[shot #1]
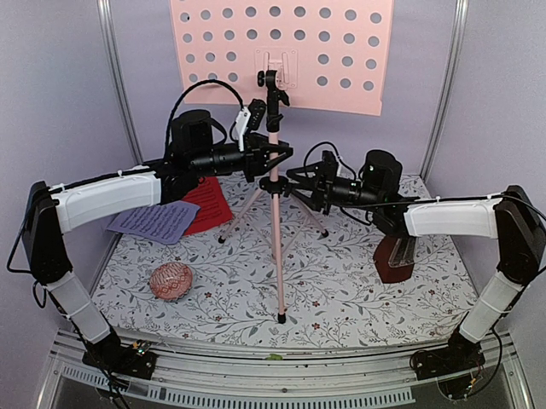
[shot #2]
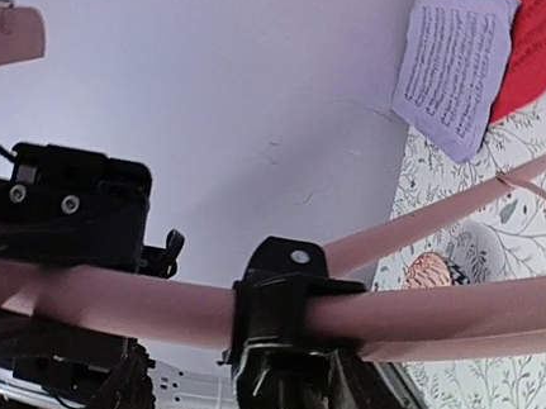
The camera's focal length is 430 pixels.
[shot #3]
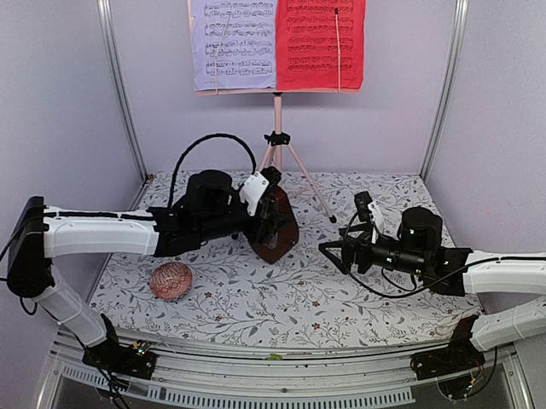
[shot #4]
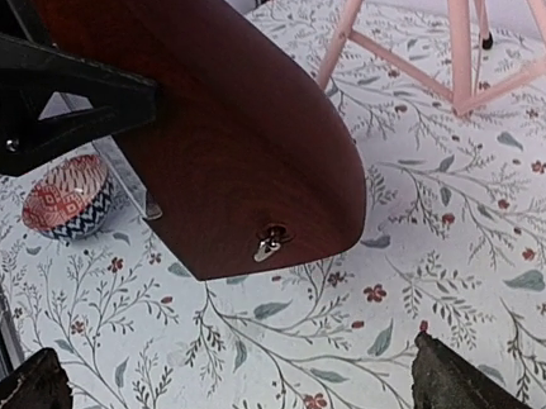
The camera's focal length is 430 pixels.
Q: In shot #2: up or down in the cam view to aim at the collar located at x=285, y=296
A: up
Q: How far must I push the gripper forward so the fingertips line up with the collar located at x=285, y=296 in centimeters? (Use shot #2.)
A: roughly 1.1 centimetres
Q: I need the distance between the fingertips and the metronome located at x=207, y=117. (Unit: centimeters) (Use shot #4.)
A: roughly 9.8 centimetres
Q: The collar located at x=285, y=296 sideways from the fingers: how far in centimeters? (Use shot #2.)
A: right 1.1 centimetres
